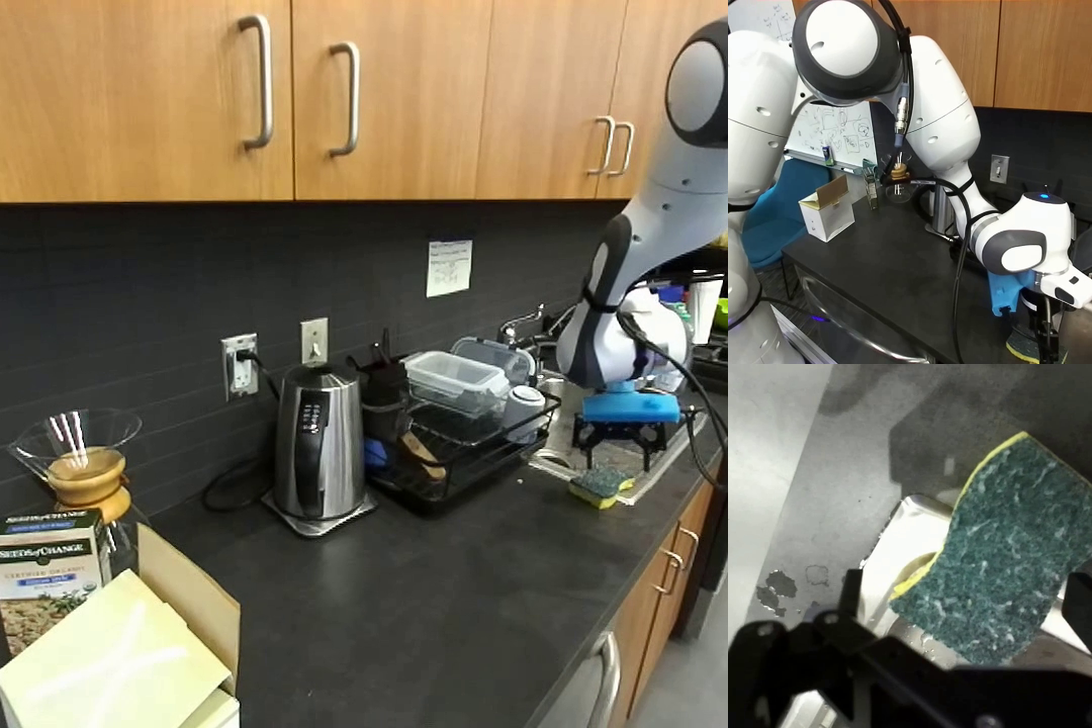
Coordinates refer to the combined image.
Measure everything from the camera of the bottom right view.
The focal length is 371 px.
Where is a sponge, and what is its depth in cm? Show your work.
Pixel: (1009, 556)
Edge pixels: (945, 644), (1078, 474)
Apparent size = √((1078 - 945)² + (644 - 474)²) = 216 px
Actual size ≈ 10.6 cm
Depth = focal length · actual size / apparent size = 371 · 10.6 / 216 = 18.2 cm
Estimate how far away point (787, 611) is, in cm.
25.7
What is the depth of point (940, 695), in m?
0.076
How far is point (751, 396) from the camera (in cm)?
108.3
